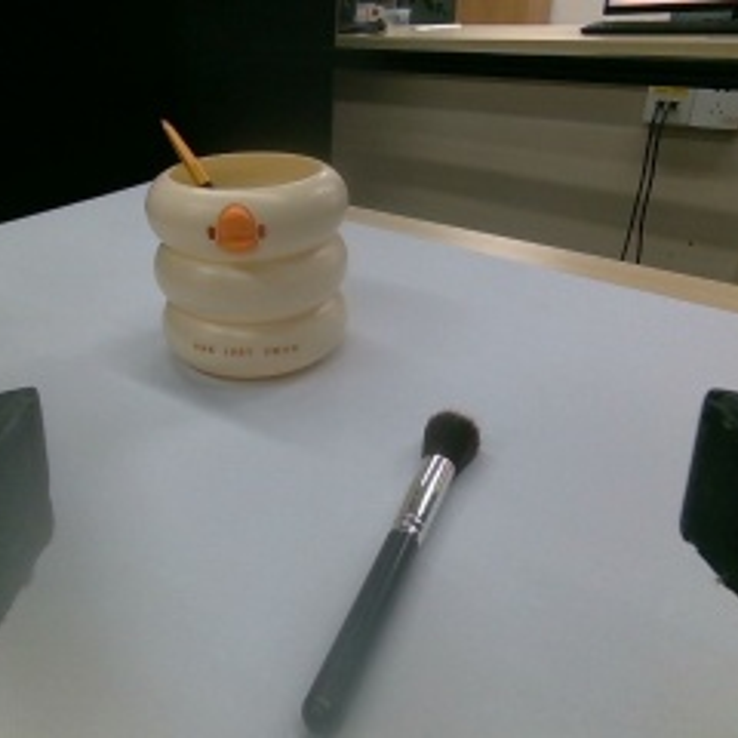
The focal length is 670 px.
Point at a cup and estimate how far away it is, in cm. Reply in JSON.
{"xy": [250, 256], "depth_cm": 30.8}
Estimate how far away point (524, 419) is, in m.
0.311
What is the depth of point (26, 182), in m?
1.015
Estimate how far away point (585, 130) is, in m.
1.448
